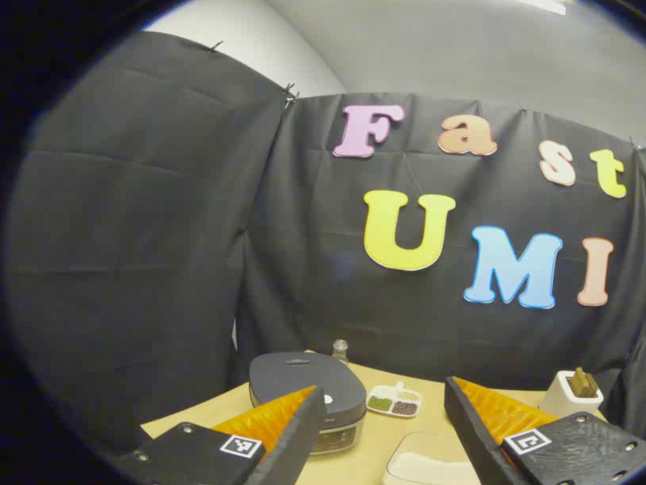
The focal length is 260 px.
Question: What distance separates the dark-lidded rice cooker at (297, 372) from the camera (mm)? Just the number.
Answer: 545

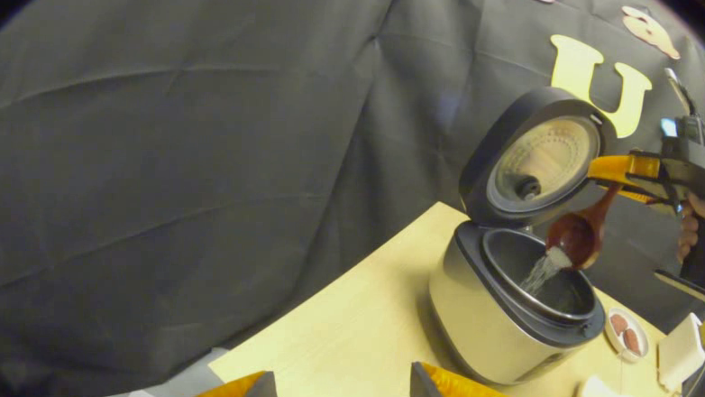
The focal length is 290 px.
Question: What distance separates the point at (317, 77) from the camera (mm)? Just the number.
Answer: 758

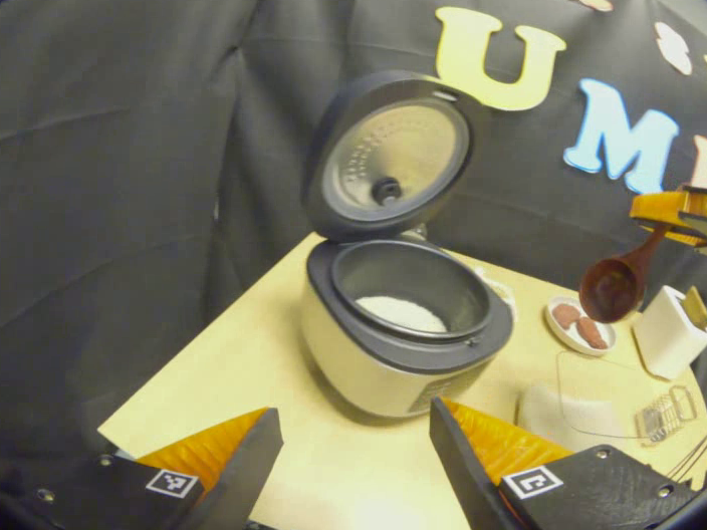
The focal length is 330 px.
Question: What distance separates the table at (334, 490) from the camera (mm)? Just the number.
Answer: 289

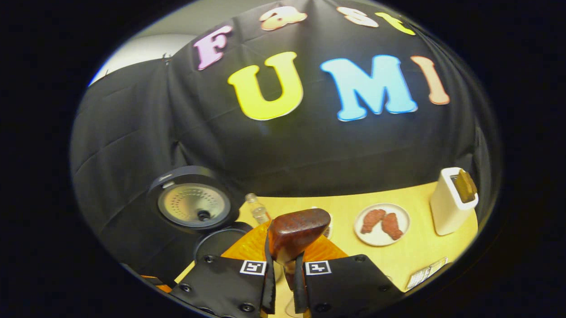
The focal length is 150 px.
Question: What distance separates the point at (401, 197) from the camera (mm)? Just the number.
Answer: 423

